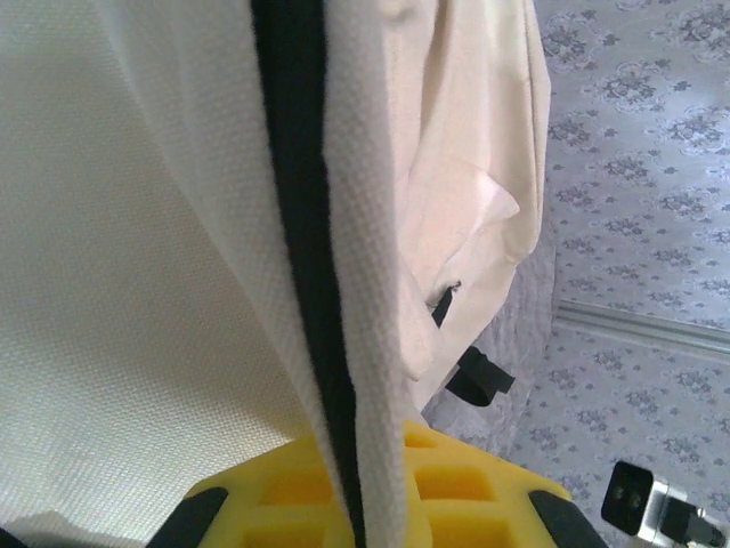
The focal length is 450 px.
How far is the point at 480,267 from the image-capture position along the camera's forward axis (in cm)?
36.4

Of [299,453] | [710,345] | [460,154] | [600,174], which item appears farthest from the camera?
[710,345]

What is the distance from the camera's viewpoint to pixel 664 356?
775mm

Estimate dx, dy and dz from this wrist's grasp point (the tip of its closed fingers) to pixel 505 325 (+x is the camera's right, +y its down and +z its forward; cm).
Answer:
(17.5, 3.2, 49.1)

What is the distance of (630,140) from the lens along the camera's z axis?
20.54 inches

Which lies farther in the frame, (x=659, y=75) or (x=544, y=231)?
(x=544, y=231)

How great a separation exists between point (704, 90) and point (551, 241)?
11.55 inches

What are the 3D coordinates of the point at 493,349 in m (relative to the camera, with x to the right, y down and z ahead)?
(0.153, 0.094, 0.557)

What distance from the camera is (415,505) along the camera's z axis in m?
0.058

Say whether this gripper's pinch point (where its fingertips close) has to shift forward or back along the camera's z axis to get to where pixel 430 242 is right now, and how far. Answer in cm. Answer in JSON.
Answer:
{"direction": "forward", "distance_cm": 18.5}

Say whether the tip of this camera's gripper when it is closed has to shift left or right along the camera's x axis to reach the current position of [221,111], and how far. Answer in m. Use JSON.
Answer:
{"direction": "left", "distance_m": 0.019}

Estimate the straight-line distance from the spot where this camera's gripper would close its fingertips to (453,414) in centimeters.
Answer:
42.1

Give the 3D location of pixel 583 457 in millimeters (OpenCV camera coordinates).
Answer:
(353, 303, 736)

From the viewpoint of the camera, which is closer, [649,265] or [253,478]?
[253,478]

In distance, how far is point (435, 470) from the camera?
0.231 ft

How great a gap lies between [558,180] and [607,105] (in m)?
0.137

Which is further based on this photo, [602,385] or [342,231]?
[602,385]

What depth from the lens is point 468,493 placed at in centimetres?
7.1

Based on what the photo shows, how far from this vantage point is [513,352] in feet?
2.086

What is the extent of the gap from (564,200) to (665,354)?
14.34 inches

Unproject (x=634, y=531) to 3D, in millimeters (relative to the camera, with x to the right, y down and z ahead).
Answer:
(157, 153, 264)

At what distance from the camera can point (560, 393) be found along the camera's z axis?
0.809 metres

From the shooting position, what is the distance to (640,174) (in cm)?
55.4

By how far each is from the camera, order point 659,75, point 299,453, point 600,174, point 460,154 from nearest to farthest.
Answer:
point 299,453, point 460,154, point 659,75, point 600,174

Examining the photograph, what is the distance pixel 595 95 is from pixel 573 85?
0.090ft

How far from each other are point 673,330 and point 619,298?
104mm

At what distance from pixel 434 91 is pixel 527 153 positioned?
0.392 feet
